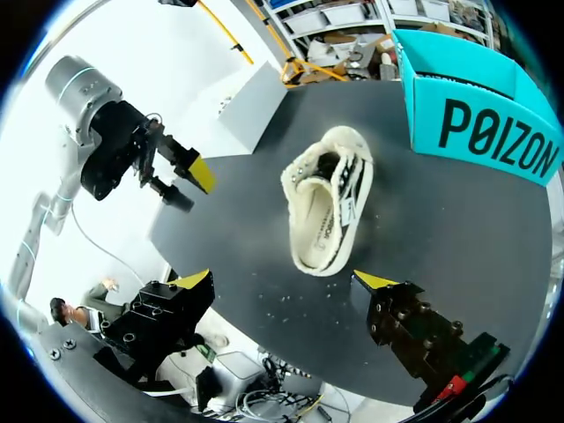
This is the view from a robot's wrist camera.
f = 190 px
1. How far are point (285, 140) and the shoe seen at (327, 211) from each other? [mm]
Roughly 240 millimeters.
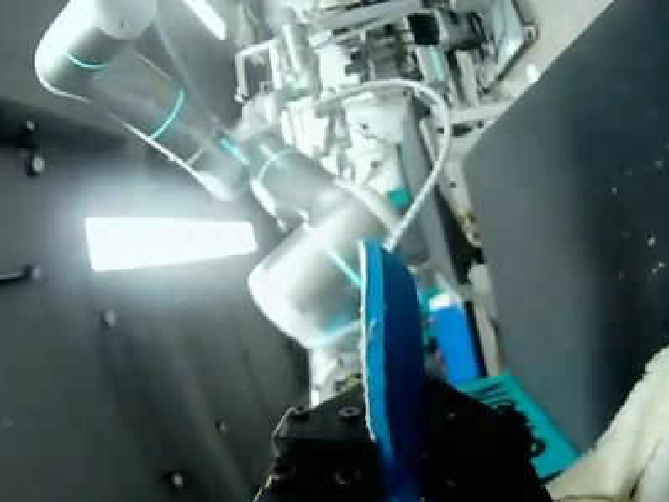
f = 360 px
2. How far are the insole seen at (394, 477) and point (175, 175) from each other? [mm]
Roughly 4504 millimeters.
